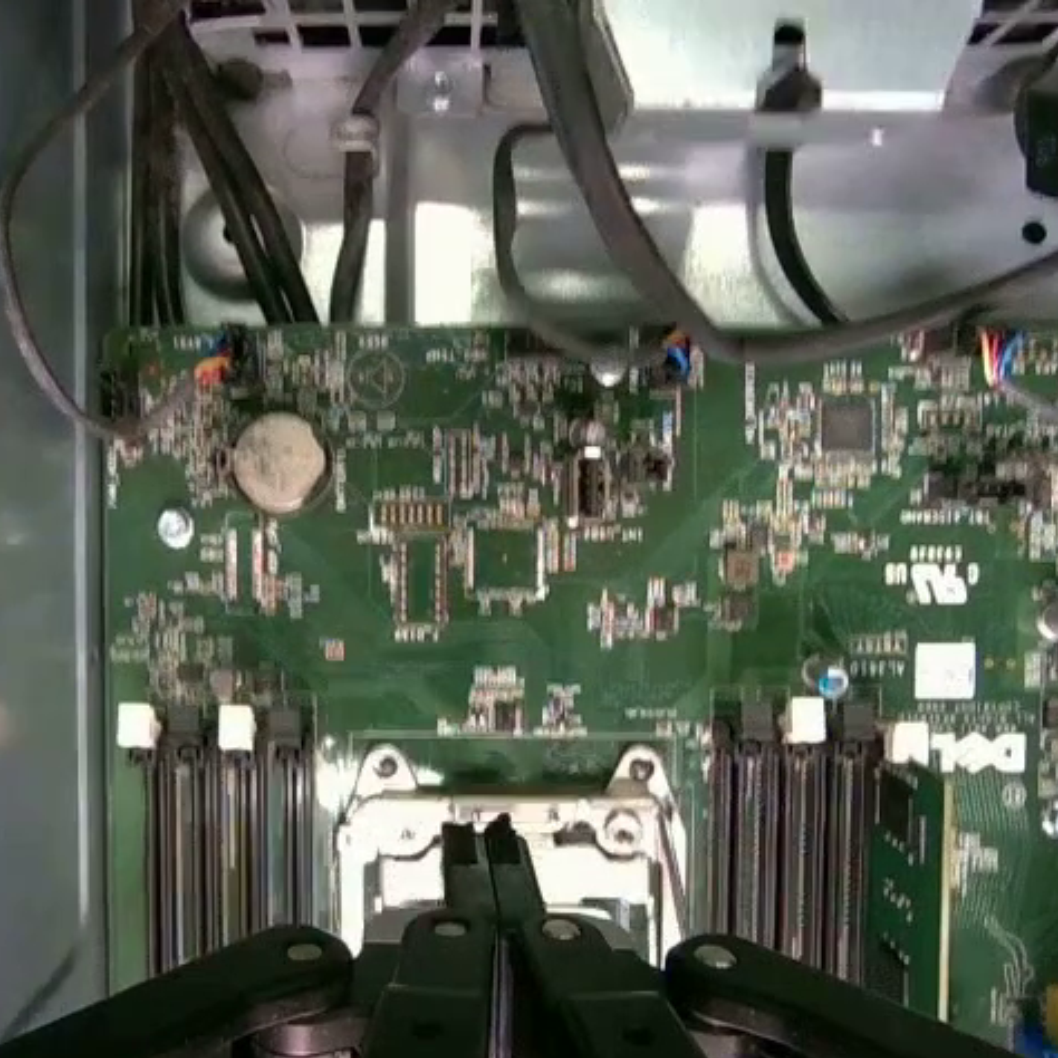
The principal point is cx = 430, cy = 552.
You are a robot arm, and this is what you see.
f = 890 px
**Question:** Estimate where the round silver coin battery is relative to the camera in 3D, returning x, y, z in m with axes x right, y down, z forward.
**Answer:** -0.032, -0.019, 0.187

